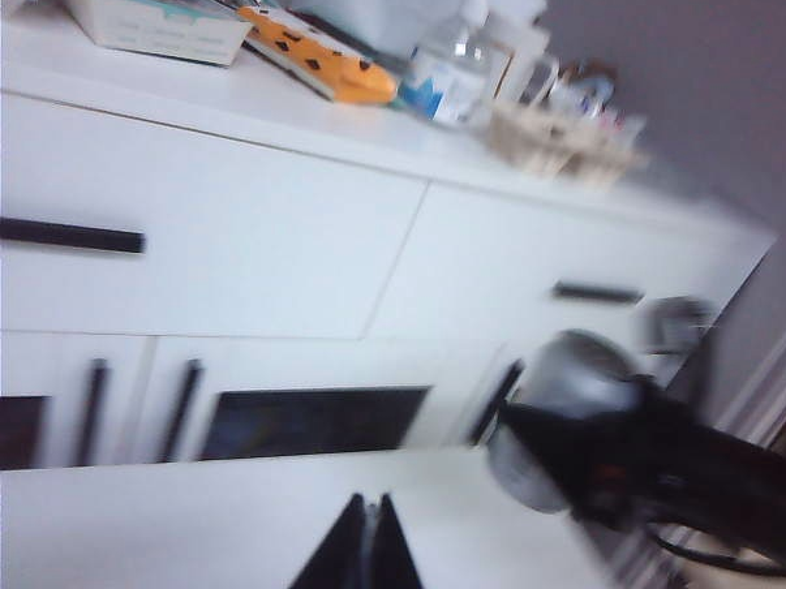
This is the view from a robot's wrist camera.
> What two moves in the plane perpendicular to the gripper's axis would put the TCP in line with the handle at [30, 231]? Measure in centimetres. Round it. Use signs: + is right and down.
-27, 9
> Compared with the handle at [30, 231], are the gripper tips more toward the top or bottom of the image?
Bottom.
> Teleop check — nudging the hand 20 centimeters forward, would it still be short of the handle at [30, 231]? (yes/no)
Yes.
